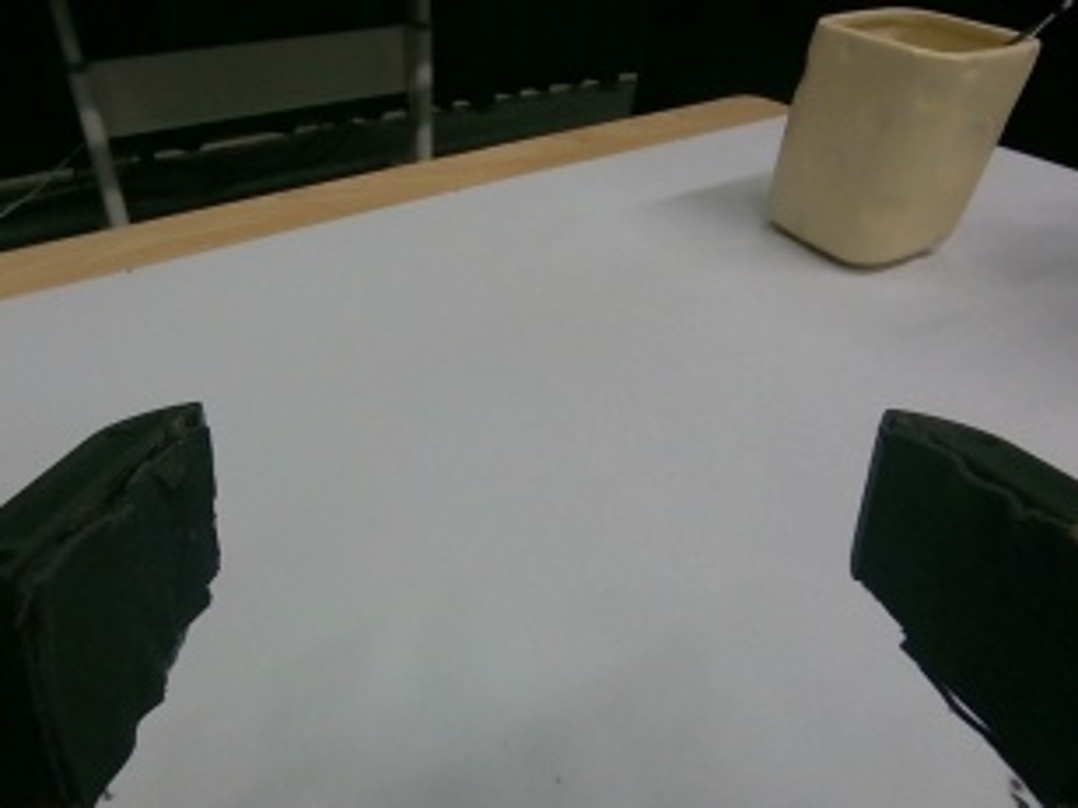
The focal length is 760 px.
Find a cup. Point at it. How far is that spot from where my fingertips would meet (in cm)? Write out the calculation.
Where the fingertips would meet: pixel (529, 471), depth ~ 11.4 cm
Cup: pixel (915, 75), depth ~ 34.7 cm
Ahead = object depth - fingertip depth = 34.7 - 11.4 = 23.3 cm
Right of the fingertips ~ 19.7 cm
Down from the fingertips ~ -16.7 cm
Total distance = sqrt(ahead**2 + right**2 + down**2) = sqrt(23.3**2 + 19.7**2 + (-16.7)**2) = 34.8 cm
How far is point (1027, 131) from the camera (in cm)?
83.3
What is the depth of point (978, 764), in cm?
20.1
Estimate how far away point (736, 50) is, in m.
1.370
